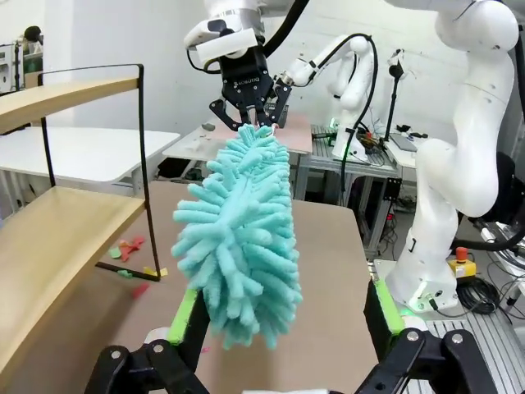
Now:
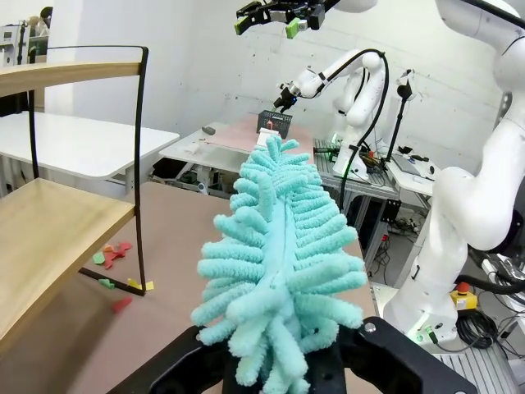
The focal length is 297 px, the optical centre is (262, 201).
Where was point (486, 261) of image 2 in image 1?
[484, 229]
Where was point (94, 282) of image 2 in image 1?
[113, 274]
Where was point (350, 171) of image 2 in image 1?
[349, 154]
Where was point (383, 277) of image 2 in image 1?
[392, 254]
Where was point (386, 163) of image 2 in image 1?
[385, 143]
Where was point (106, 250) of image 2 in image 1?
[121, 245]
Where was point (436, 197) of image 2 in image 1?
[420, 169]
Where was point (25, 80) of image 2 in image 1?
[48, 104]
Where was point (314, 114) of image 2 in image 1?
[310, 101]
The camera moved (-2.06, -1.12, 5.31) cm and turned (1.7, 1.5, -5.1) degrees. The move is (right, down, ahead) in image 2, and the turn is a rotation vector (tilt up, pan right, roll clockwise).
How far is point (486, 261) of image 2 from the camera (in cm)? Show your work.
Same point in image 1: (484, 229)
Lens distortion: too large to triangulate
Depth by eye: about 80.4 cm
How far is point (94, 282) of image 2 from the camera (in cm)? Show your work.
Same point in image 1: (113, 274)
Lens distortion: too large to triangulate
Depth by eye: about 42.7 cm
